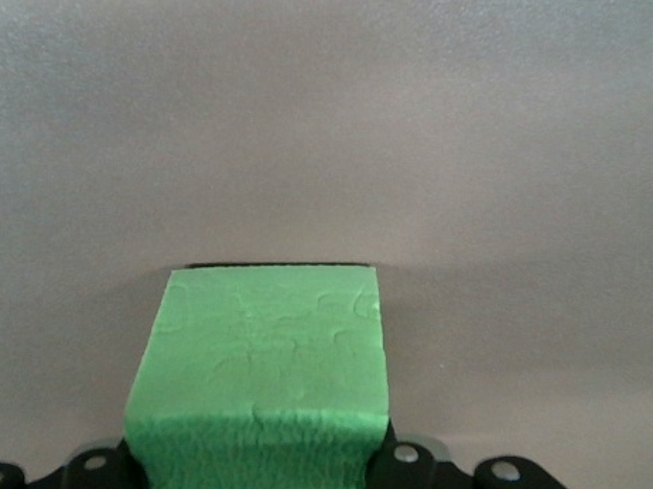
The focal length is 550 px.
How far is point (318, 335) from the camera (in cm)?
13.1
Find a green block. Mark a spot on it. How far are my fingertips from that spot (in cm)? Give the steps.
Where the fingertips would meet: pixel (269, 403), depth ≈ 16.4 cm
Green block: pixel (256, 417), depth ≈ 10.9 cm
Forward = object depth - fingertip depth = 10.9 - 16.4 = -5.5 cm
Right of the fingertips ≈ 0.1 cm
Down from the fingertips ≈ -1.7 cm
Straight-line distance = √(forward² + right² + down²) = √((-5.5)² + 0.1² + (-1.7)²) = 5.8 cm
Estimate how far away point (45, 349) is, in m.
0.180
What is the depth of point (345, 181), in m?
0.158
